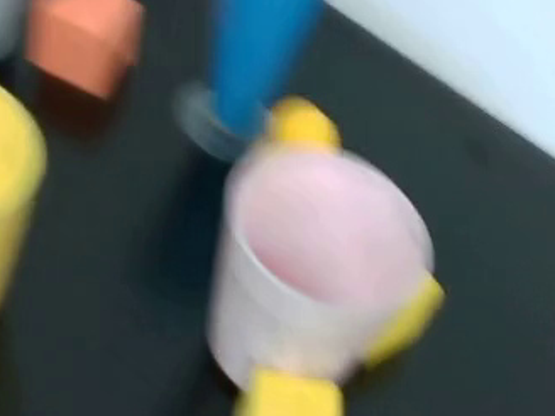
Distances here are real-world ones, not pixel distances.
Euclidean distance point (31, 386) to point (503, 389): 217 millimetres.
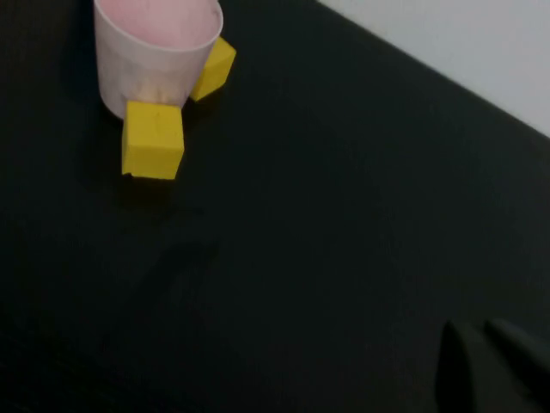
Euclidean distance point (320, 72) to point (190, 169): 182 millimetres.
